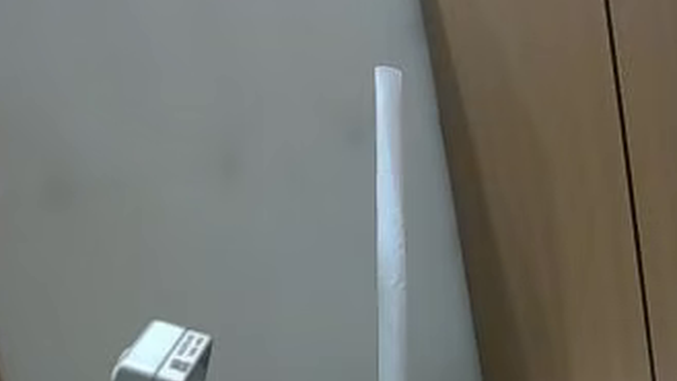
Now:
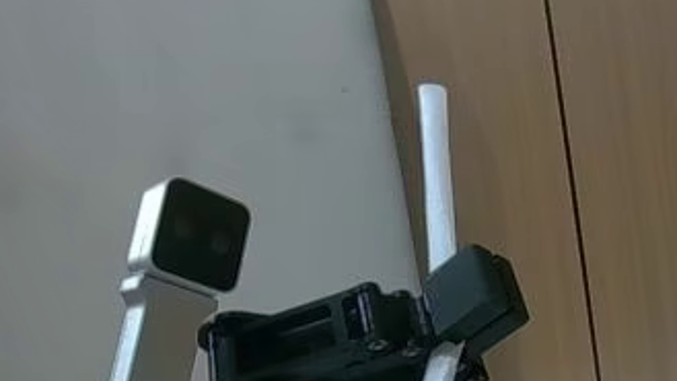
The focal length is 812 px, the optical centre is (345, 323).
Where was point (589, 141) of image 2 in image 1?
[648, 140]
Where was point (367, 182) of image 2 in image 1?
[414, 181]
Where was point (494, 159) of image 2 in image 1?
[547, 158]
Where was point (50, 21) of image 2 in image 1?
[104, 21]
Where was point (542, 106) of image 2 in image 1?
[599, 104]
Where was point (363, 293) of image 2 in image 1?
moved
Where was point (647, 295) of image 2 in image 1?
out of view
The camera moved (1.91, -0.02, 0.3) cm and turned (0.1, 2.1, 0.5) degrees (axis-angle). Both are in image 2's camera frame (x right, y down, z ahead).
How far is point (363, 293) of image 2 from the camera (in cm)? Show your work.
In image 1: it moved, so can't triangulate
Depth by eye ~ 20.1 cm
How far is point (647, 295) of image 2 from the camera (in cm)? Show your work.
In image 1: out of view, so can't triangulate
Depth by eye ~ 56.8 cm
